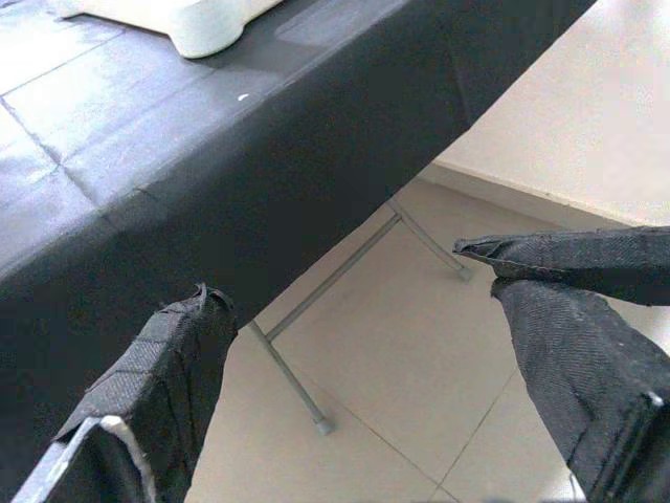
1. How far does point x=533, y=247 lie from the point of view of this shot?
about 8.8 cm
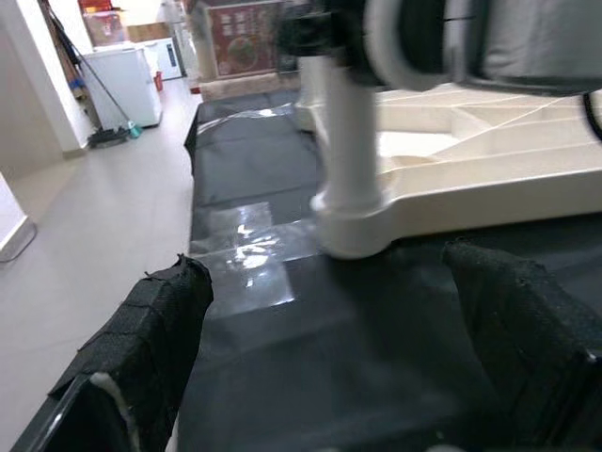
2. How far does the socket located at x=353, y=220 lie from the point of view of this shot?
about 25.3 cm
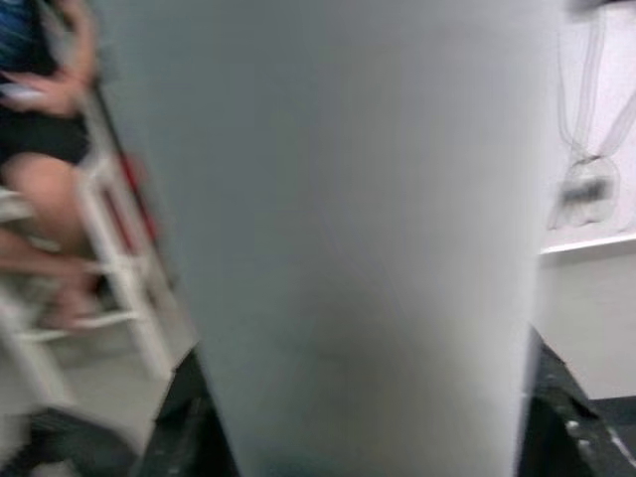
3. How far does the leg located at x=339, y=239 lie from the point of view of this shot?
about 4.6 cm
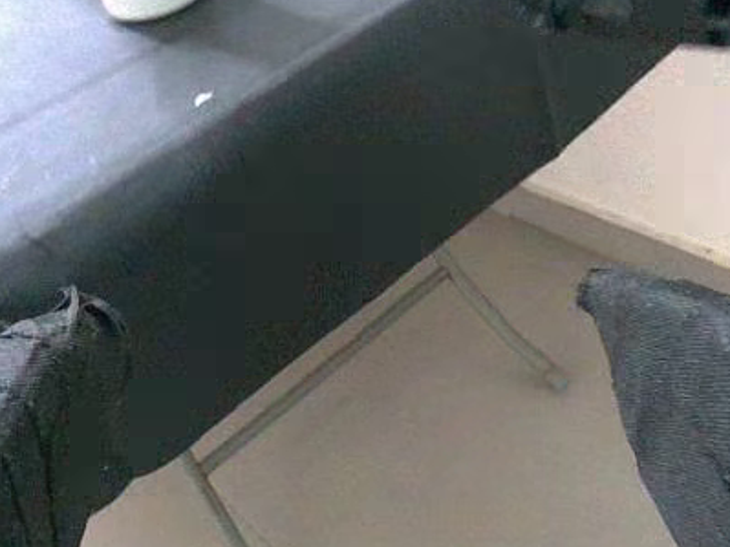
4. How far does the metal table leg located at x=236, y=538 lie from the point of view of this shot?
about 83.4 cm
